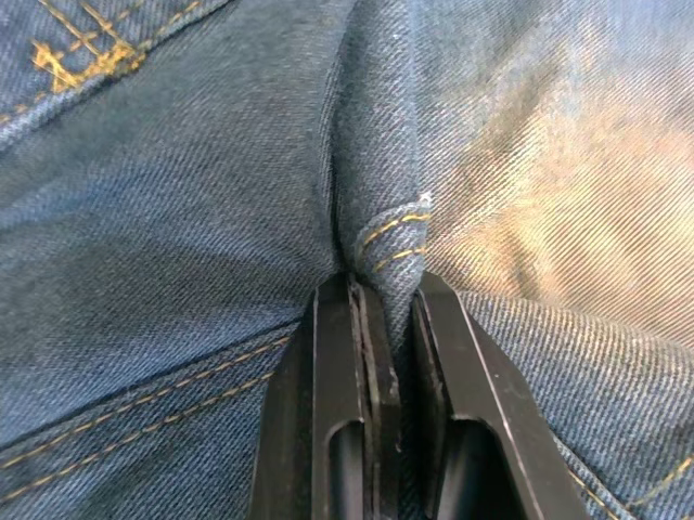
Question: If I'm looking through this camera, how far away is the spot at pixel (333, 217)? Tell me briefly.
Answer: The spot at pixel (333, 217) sits about 3.7 inches away.

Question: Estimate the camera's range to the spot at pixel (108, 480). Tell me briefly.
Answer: It's about 3.1 inches away.

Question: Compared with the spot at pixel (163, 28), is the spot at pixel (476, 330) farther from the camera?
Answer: nope

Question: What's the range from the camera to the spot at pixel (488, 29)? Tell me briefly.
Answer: It's roughly 4.5 inches from the lens.

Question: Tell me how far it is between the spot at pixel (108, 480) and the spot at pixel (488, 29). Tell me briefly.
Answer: Looks like 5.4 inches.

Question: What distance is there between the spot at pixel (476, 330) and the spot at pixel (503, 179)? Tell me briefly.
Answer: roughly 2.0 inches

